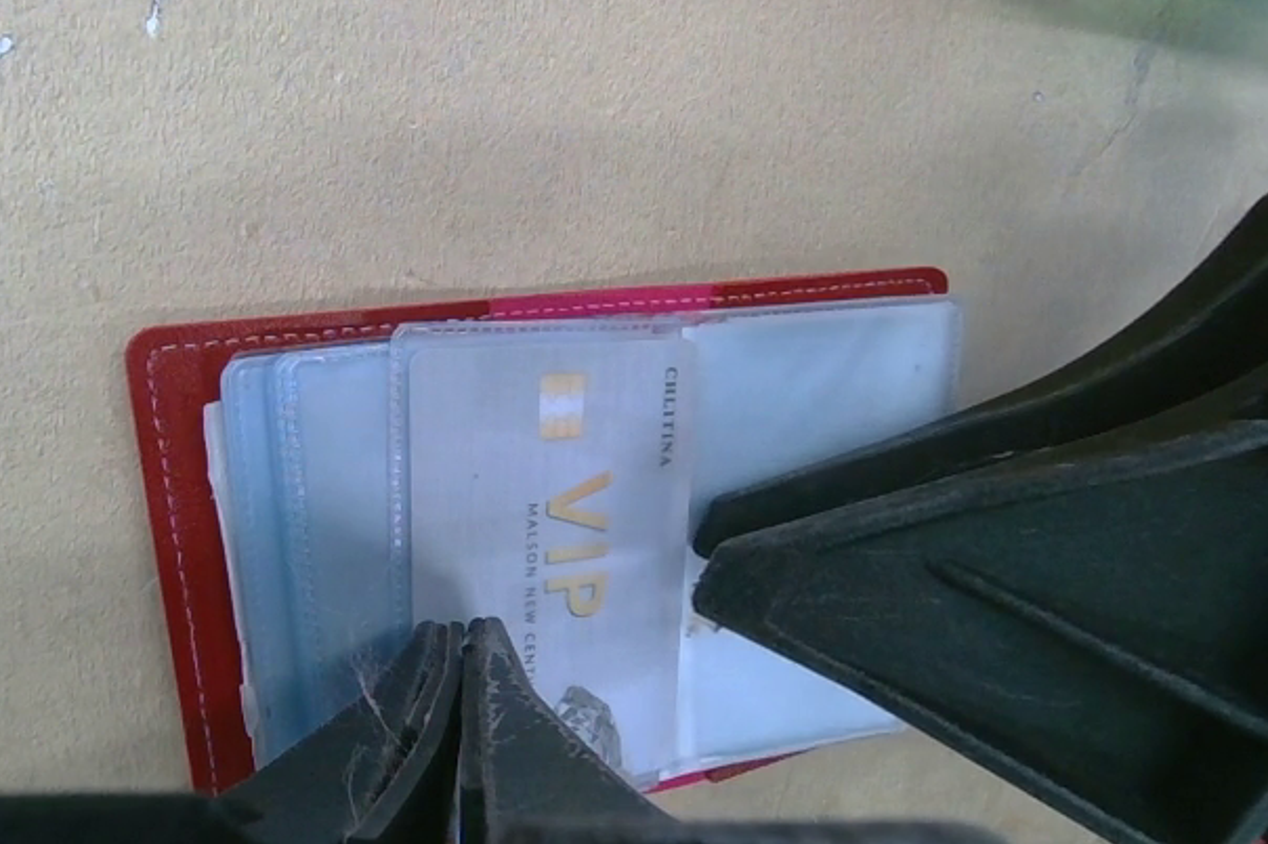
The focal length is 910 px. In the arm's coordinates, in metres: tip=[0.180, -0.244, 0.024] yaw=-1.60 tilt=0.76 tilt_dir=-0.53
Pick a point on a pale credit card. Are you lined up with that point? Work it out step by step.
Pale credit card: pixel (561, 540)
Going straight down, the gripper lands at: (428, 611)
Gap right in the image: about 0.020 m
Gap up in the image: about 0.015 m
Image right, in the arm's axes = (cos(yaw), sin(yaw)) = (cos(-1.60), sin(-1.60)) = (-0.029, -1.000)
Image up, in the arm's axes = (-sin(yaw), cos(yaw)) = (1.000, -0.029)
Move = gap right * image right + gap up * image up = 0.020 * (-0.029, -1.000) + 0.015 * (1.000, -0.029) = (0.014, -0.020) m
Goal = tip + move = (0.180, -0.244) + (0.014, -0.020) = (0.194, -0.264) m
Distance to move = sqrt(0.014^2 + (-0.020)^2) = 0.024 m
Lined up (within 0.02 m)? 0.024 >= 0.02, so no
